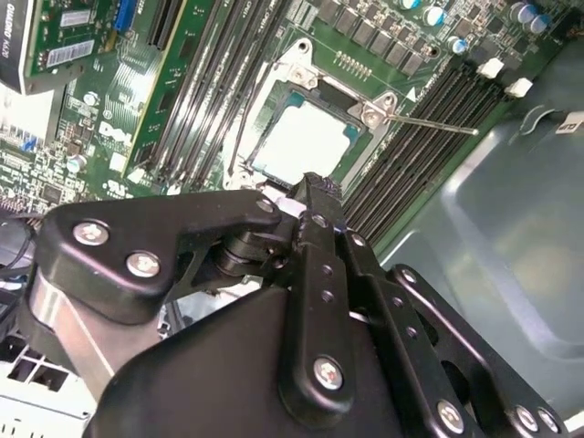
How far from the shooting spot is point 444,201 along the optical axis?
227 millimetres

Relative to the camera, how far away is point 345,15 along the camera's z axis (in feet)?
0.575

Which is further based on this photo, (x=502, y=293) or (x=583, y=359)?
(x=502, y=293)

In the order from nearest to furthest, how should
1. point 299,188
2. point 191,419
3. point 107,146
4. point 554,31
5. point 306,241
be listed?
point 191,419 → point 306,241 → point 299,188 → point 554,31 → point 107,146

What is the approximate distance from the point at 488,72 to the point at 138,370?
19.7 centimetres

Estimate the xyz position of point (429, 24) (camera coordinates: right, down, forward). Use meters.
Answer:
(0.068, -0.095, 0.176)

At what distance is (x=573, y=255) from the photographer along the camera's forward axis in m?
0.142

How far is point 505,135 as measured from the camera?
207mm

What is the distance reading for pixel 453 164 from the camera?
0.734ft

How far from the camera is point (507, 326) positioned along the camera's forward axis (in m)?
0.153

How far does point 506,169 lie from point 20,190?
0.993ft

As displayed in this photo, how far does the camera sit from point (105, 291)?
0.063 metres

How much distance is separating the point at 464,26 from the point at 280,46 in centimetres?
9.4

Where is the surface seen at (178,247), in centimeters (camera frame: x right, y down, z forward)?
(-2.4, 0.7, 7.9)

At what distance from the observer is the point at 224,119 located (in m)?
0.210

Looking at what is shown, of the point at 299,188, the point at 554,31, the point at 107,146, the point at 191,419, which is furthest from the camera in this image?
the point at 107,146

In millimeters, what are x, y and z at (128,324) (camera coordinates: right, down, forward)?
(-30, 20, 66)

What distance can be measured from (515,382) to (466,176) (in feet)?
0.516

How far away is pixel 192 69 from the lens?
7.63 inches

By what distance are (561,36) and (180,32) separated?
0.191 m

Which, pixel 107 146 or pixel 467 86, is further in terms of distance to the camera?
pixel 107 146

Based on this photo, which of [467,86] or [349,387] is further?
[467,86]

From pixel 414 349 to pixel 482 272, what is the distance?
11.9cm
